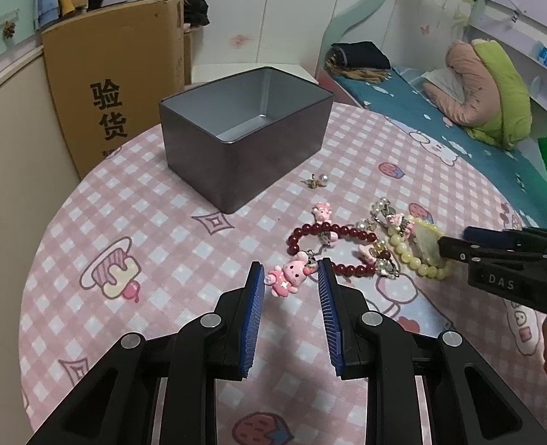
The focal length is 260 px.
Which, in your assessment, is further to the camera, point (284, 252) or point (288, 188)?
point (288, 188)

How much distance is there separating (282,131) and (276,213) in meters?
0.067

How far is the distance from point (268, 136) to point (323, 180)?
0.078 m

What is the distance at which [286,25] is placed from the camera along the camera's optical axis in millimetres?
1192

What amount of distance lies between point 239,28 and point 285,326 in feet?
4.967

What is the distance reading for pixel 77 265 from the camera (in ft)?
0.537

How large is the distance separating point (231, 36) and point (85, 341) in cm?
152.8

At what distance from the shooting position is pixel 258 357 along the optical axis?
0.480 ft

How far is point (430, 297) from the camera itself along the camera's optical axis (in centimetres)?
18.1

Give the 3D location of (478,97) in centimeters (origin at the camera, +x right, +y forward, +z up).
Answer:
(107.1, 96.3, 64.7)

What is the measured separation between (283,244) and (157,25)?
0.724 m

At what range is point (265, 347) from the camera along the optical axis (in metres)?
0.151

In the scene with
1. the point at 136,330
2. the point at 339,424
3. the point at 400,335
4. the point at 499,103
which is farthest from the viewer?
the point at 499,103

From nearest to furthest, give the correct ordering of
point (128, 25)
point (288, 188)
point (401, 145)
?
point (288, 188)
point (401, 145)
point (128, 25)

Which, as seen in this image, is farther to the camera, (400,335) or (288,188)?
(288,188)

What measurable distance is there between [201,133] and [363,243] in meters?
0.152

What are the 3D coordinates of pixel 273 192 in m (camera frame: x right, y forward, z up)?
(0.000, 0.234, 0.026)

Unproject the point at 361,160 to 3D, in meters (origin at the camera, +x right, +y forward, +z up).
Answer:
(0.099, 0.283, 0.070)

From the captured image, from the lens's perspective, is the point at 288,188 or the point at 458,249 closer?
the point at 458,249

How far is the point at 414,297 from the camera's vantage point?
180 millimetres

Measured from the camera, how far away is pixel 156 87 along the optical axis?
0.690m

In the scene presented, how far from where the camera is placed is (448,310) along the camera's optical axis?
17.3 centimetres

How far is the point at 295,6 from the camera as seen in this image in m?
1.100
